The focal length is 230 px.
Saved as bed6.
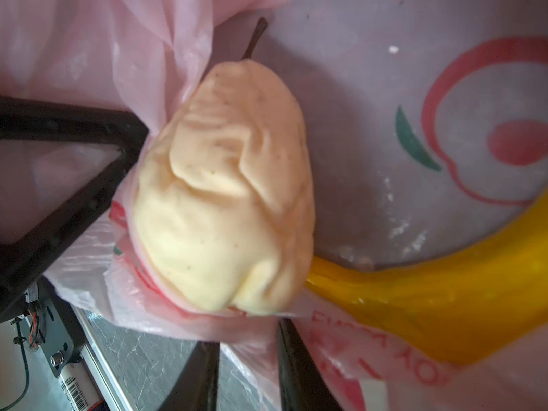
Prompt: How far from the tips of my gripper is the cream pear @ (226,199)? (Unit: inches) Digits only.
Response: 2.4

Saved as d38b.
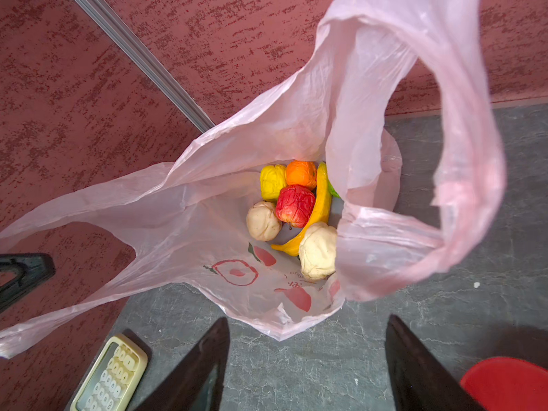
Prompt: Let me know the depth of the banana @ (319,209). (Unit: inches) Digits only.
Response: 13.5

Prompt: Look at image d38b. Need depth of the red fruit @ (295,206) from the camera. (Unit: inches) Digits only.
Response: 13.9

